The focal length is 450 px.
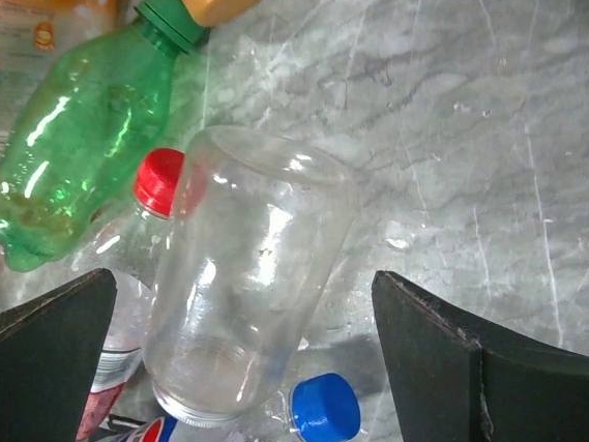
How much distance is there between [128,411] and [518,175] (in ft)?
0.95

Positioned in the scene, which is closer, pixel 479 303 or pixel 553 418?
pixel 553 418

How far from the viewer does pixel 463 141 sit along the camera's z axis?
0.600 feet

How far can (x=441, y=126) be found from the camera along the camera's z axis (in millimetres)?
185

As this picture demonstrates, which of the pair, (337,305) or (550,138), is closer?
(550,138)

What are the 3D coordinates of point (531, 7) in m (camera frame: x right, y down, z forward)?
(0.083, -0.075, 0.164)

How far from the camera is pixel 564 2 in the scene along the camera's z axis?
0.524 feet

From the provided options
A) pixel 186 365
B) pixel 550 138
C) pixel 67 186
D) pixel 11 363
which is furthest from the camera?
pixel 67 186

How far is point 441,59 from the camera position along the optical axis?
0.18m

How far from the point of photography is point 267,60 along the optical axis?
212 mm

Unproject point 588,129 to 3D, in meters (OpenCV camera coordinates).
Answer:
(0.103, -0.032, 0.165)

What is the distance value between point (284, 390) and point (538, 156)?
17.1cm

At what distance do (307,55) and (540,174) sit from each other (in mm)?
107

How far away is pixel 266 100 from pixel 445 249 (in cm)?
10.7

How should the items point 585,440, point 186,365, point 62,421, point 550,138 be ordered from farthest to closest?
point 186,365, point 550,138, point 62,421, point 585,440

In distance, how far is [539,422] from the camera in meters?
0.06

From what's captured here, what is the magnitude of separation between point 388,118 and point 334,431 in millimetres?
135

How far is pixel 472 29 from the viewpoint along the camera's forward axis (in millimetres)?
173

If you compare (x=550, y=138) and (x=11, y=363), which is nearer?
(x=11, y=363)

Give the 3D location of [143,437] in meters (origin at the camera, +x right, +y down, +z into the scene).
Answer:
(-0.086, 0.123, 0.247)

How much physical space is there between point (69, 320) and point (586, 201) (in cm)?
17.6

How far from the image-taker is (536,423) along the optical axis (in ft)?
0.21

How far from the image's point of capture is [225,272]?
181mm
